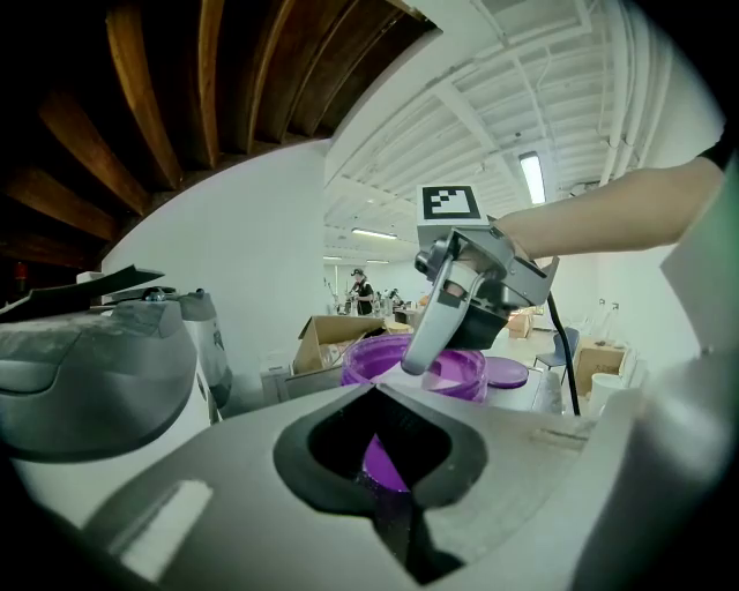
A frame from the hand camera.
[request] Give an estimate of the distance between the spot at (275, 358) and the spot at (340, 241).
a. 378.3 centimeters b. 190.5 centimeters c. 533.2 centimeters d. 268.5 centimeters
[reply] a. 378.3 centimeters
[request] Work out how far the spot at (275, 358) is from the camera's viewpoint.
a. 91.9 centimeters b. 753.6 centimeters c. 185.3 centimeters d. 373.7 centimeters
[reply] a. 91.9 centimeters
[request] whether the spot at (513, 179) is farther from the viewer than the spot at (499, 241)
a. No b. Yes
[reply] b. Yes
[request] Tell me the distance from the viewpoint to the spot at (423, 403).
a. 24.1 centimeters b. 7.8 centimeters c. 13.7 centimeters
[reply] b. 7.8 centimeters
